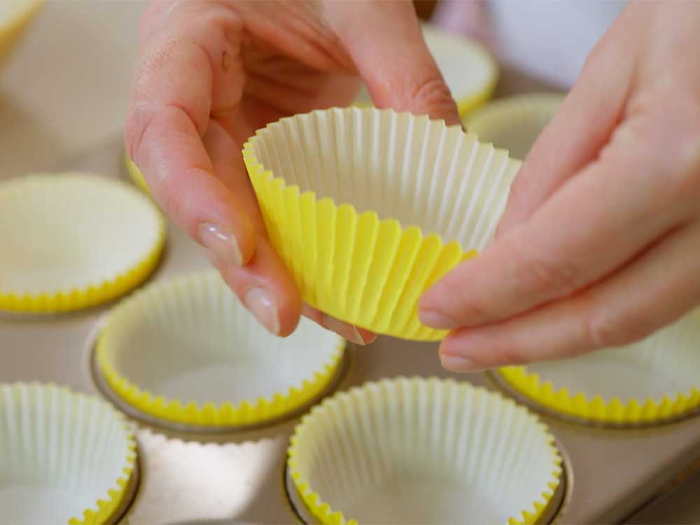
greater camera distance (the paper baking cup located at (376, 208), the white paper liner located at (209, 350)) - the white paper liner
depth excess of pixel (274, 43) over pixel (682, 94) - 5 inches
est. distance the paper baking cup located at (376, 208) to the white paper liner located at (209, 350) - 4 inches
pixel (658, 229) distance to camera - 10 inches
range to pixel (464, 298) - 10 inches
